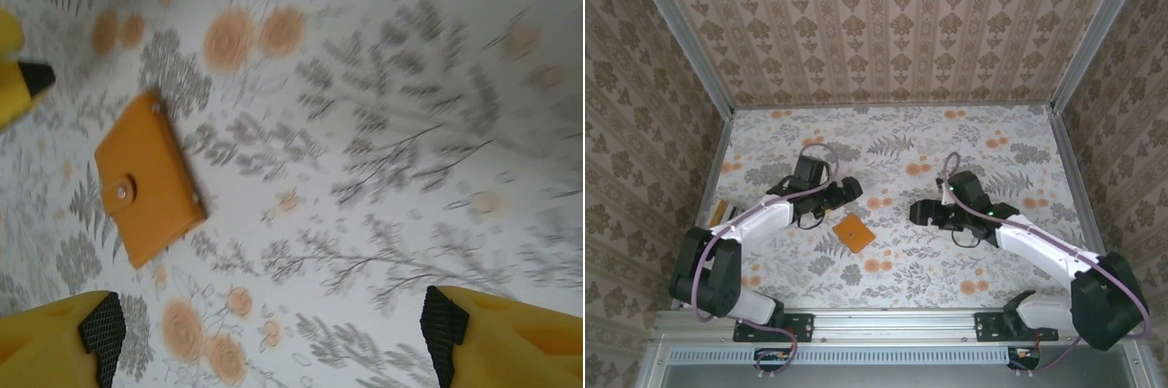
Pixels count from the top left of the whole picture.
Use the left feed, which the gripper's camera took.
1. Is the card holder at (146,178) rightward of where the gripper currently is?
no
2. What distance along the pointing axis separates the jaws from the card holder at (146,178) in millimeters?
169
